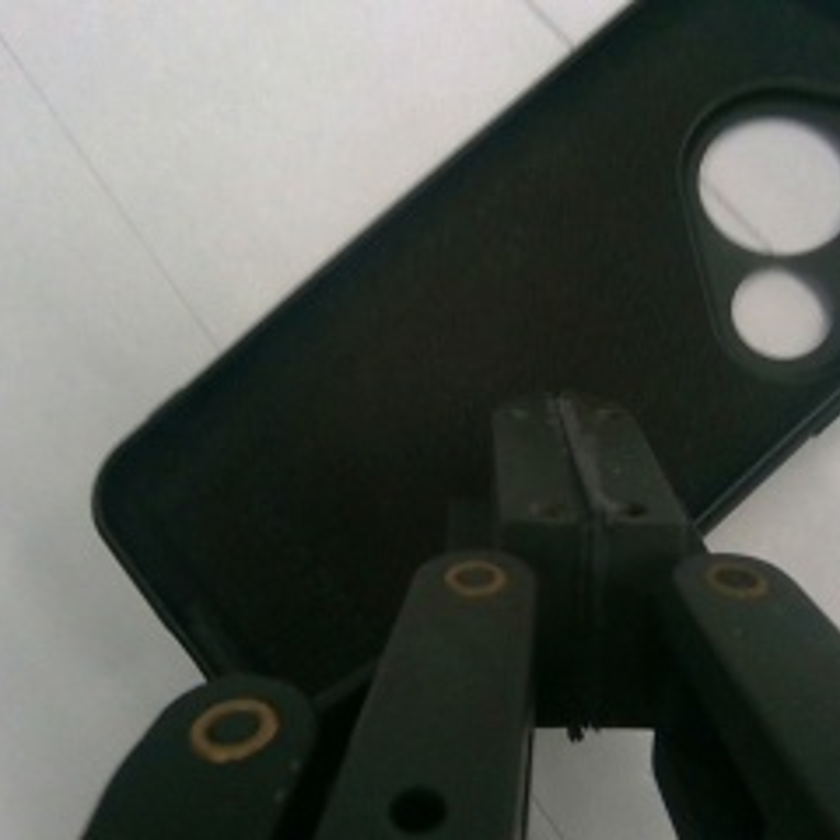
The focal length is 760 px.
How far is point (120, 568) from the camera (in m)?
0.139
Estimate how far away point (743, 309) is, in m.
0.139
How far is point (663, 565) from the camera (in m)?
0.076
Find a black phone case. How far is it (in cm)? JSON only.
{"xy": [544, 274], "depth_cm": 14.2}
